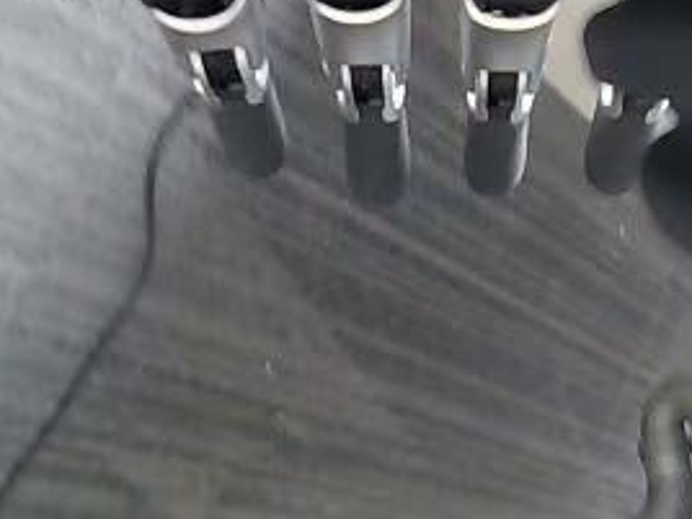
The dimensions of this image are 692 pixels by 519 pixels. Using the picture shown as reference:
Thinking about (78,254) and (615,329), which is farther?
(615,329)

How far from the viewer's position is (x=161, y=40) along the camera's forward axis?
26.87 inches

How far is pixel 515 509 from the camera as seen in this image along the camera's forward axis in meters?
0.997

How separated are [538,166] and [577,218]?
9.4cm

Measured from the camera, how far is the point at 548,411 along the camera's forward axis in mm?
996

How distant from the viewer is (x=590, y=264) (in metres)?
0.980

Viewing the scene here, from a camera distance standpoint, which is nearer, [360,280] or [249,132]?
[249,132]

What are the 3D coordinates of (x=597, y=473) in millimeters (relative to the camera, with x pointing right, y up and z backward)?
(353, -300, -1071)

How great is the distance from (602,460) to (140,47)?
2.568ft

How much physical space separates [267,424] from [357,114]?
0.646m

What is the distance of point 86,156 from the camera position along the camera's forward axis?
669mm

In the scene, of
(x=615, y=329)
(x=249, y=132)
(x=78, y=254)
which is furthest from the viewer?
(x=615, y=329)

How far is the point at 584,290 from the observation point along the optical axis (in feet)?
3.235

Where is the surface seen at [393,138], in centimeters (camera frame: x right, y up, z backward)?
(1.1, 2.7, -18.3)

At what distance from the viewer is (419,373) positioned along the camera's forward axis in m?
0.874

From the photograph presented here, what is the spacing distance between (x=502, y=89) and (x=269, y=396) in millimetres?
667

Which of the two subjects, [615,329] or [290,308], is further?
[615,329]

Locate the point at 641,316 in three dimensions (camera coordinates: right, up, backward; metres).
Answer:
(0.405, -0.074, -1.057)

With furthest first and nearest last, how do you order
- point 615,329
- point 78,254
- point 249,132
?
point 615,329, point 78,254, point 249,132

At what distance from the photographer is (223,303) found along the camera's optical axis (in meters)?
0.748

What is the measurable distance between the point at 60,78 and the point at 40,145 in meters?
0.051

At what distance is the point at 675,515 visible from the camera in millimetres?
584

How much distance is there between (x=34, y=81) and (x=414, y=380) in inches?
17.63
